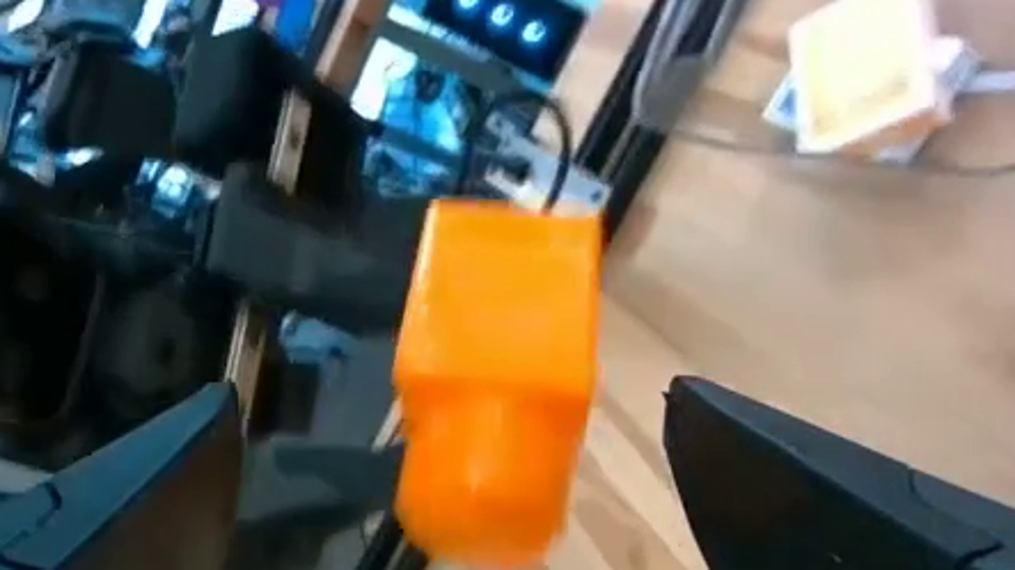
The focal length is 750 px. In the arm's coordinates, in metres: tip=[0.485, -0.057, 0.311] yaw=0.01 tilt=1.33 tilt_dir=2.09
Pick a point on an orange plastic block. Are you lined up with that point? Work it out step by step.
Orange plastic block: at (498, 337)
Where the gripper would land if lowered straight down: (514, 433)
Error right in the picture: about 0.001 m
Error up in the picture: about 0.016 m
Picture right, in the arm's axes = (cos(yaw), sin(yaw)) = (cos(0.01), sin(0.01)) = (1.000, 0.010)
Picture up, in the arm's axes = (-sin(yaw), cos(yaw)) = (-0.010, 1.000)
Move = error right * picture right + error up * picture up = 0.001 * (1.000, 0.010) + 0.016 * (-0.010, 1.000) = (0.001, 0.016) m
Target = tip + move = (0.485, -0.057) + (0.001, 0.016) = (0.486, -0.041) m
Length of the move = sqrt(0.001^2 + 0.016^2) = 0.016 m
Lined up (within 0.02 m)? 0.016 < 0.02, so yes
